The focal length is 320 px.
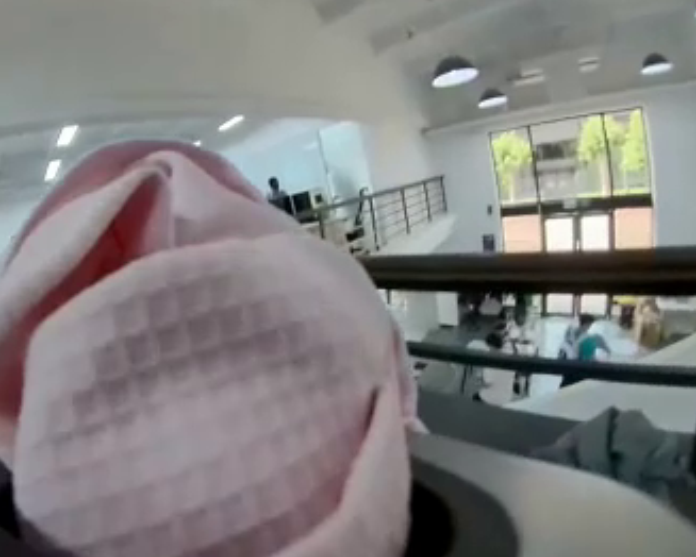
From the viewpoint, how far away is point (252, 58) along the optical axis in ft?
9.211

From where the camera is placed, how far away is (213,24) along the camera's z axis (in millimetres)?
2396

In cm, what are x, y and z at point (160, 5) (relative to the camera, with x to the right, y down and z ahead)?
(-141.3, -244.6, 191.0)

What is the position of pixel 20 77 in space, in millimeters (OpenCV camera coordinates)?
(-1983, -1353, 1095)

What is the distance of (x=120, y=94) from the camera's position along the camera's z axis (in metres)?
1.712

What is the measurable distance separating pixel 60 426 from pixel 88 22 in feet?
9.771

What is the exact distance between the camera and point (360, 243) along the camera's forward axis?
495.7cm

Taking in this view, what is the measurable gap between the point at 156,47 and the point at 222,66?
2.275ft

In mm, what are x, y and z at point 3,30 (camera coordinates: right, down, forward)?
(-2095, -1719, 921)

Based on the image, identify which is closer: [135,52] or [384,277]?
[384,277]

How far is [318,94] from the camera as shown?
145.47 inches

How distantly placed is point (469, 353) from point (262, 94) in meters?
3.160

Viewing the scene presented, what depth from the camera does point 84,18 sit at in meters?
1.389

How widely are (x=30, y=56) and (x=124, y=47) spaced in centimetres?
75.4

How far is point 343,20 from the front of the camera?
12.762 feet

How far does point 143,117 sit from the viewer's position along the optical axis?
1936 millimetres

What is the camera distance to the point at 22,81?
43.79 inches

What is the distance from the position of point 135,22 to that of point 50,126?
3.985 ft

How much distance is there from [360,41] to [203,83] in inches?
133.62
